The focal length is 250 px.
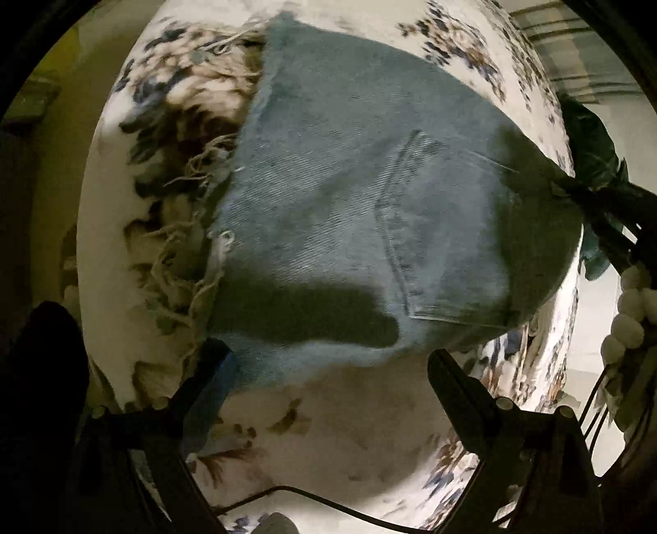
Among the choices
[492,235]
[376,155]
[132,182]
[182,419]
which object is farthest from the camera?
[492,235]

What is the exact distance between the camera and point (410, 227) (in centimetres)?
15.4

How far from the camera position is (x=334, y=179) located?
5.20 inches

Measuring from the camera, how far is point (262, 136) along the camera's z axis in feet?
0.39

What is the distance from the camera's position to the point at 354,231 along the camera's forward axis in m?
0.14

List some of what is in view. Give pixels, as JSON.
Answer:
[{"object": "floral bedspread", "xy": [328, 435]}]

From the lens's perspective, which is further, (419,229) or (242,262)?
(419,229)

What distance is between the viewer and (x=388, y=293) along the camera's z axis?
0.501 ft

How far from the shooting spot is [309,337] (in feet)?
0.44

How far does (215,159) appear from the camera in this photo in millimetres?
112

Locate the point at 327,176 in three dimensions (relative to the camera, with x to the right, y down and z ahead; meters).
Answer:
(-0.002, -0.055, 0.130)

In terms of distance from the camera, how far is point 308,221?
0.13m

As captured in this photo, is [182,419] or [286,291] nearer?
[182,419]

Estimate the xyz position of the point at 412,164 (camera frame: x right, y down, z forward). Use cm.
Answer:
(5.5, -7.5, 14.9)

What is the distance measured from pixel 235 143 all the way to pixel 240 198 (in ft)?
0.11

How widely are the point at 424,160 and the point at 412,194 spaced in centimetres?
2.8

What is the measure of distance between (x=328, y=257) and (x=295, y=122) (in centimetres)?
8.0

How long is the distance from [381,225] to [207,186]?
0.10 metres
